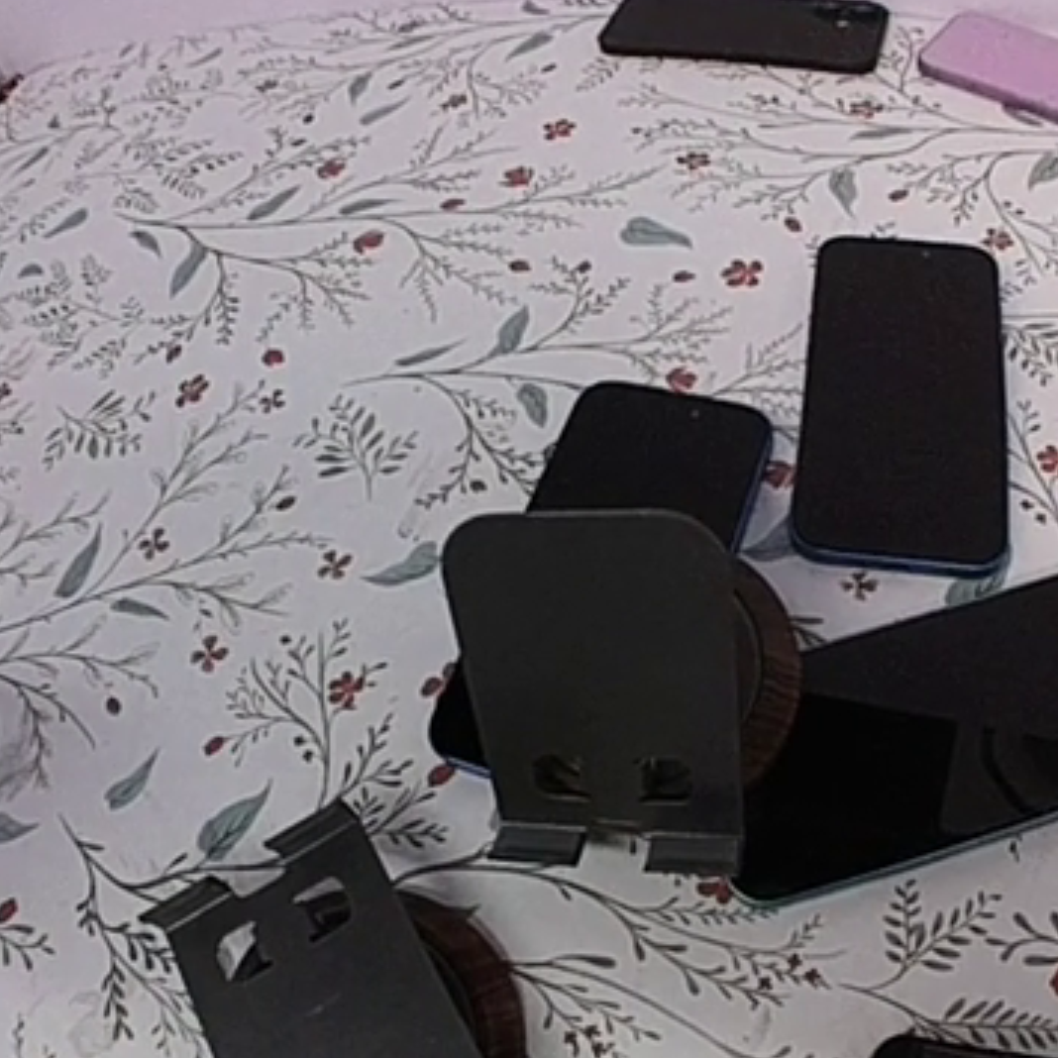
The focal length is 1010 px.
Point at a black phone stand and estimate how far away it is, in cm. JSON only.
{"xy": [592, 616], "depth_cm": 23.2}
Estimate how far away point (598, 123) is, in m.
0.432
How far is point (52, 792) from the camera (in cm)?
33.4
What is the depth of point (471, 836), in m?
0.296
